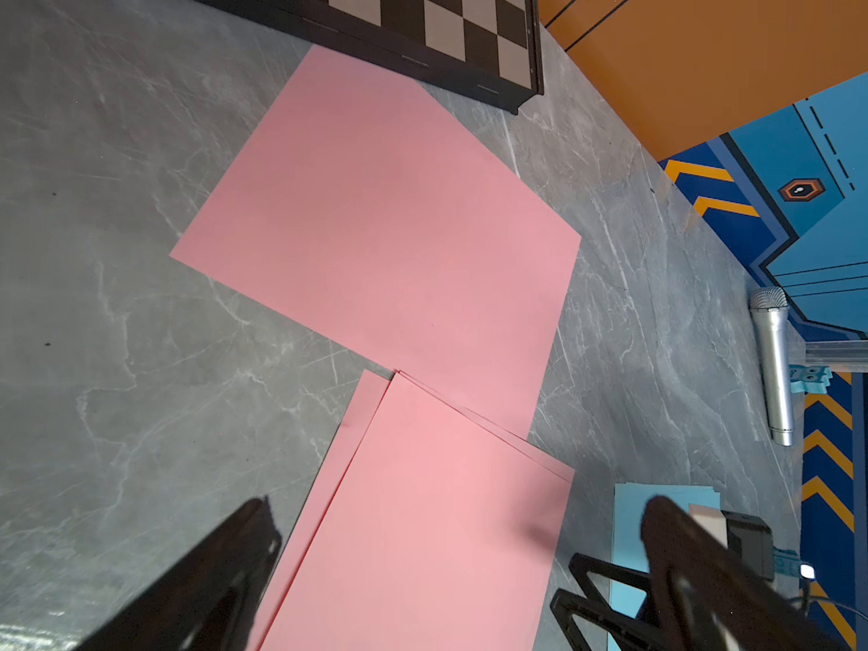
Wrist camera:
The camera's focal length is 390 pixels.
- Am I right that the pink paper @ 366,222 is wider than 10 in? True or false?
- false
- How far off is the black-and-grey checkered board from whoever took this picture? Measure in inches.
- about 12 in
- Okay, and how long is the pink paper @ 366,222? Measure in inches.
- about 12 in
